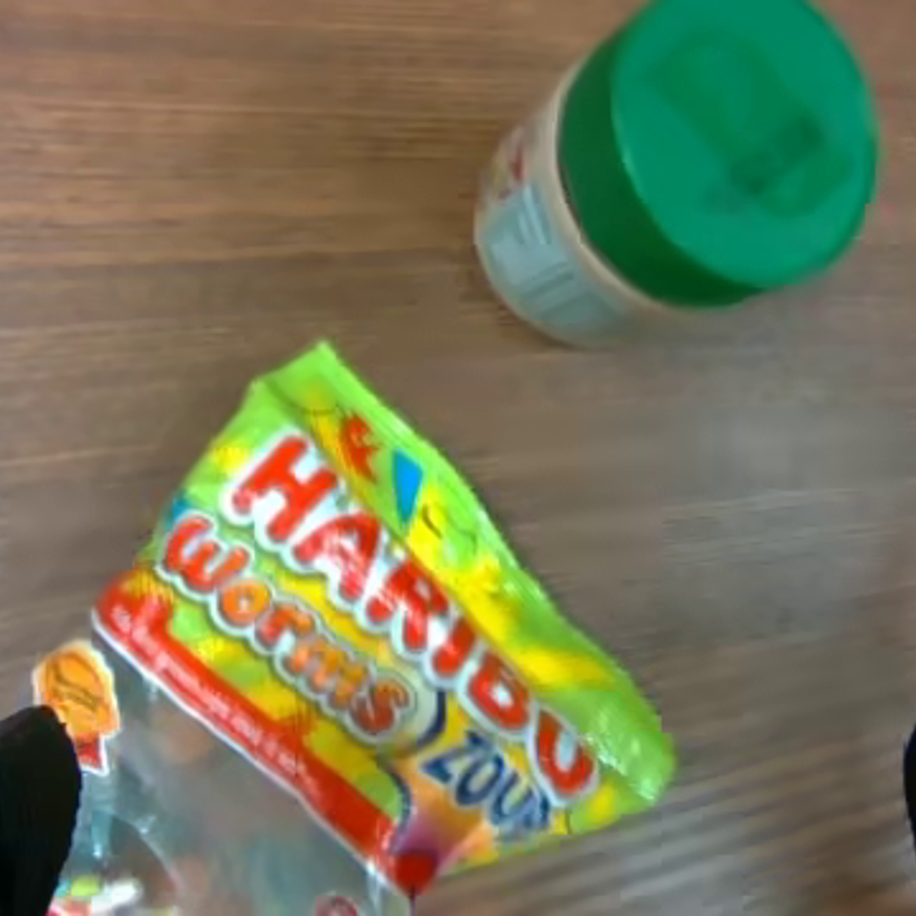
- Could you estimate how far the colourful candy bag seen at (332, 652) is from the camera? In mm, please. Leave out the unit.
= 191
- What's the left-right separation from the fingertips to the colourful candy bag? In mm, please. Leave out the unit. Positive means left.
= +38
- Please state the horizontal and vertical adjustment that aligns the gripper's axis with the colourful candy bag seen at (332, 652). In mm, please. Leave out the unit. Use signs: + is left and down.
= (+38, +52)
